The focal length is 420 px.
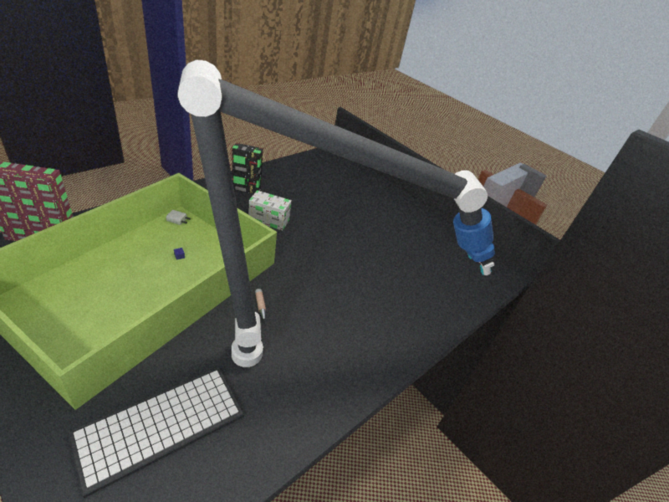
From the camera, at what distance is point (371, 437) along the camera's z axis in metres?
1.846

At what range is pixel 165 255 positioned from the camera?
1.200 m

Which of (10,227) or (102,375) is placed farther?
(10,227)

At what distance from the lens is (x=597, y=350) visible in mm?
1237

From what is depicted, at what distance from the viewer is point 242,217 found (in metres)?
1.219

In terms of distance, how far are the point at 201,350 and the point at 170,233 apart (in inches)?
17.34

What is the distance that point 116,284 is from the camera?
3.595ft

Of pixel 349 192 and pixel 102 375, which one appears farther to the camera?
pixel 349 192

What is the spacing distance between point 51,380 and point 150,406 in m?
0.199

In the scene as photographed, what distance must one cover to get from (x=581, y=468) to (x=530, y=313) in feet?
1.865

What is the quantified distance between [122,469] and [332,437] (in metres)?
0.398

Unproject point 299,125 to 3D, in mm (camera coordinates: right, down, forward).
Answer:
(-51, -185, 622)

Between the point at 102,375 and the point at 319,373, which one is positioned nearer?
the point at 102,375

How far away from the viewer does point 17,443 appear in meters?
0.782

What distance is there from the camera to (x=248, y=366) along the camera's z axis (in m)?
0.973

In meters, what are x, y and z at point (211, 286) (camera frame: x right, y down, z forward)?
(-0.302, 0.087, 1.034)

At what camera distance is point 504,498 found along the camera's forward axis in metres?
1.742

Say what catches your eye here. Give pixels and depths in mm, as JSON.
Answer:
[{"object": "keyboard", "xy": [151, 429], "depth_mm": 823}, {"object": "marker", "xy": [260, 303], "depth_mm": 1105}, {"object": "charger", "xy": [177, 217], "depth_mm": 1296}, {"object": "box", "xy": [247, 167], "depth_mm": 1436}]
